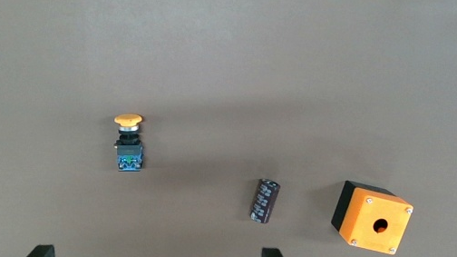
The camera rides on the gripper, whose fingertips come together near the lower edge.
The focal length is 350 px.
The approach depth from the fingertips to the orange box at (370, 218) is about 31.4 centimetres.
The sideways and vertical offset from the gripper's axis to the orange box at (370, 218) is 27.5 centimetres right and 10.4 centimetres down.
